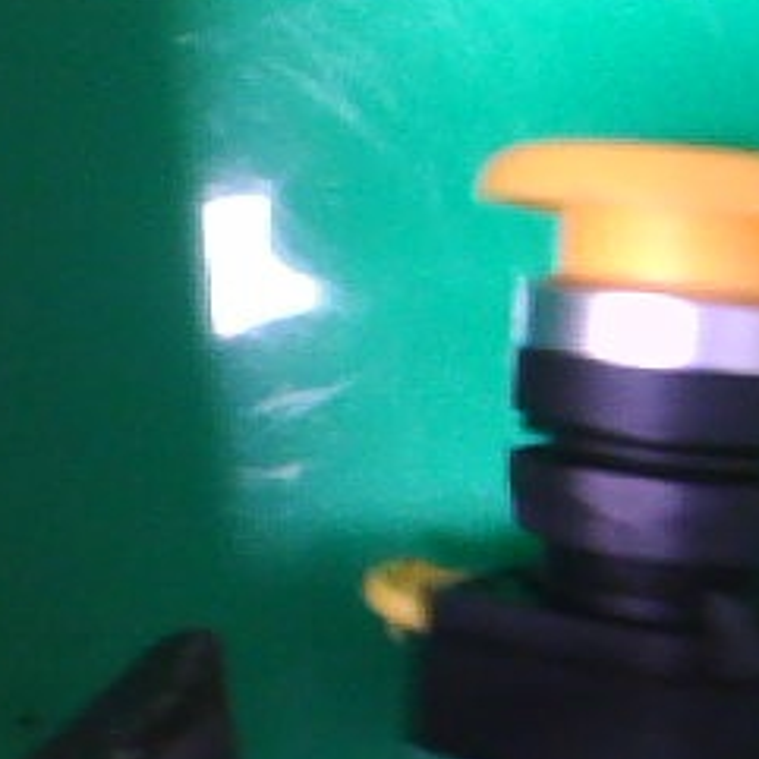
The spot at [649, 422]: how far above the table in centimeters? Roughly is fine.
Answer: Roughly 4 cm
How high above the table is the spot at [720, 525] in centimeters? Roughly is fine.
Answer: Roughly 4 cm
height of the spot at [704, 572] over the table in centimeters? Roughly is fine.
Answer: Roughly 4 cm
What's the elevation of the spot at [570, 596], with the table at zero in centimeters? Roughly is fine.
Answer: Roughly 3 cm
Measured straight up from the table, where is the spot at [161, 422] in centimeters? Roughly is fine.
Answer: Roughly 0 cm
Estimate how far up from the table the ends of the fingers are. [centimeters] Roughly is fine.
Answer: Roughly 4 cm
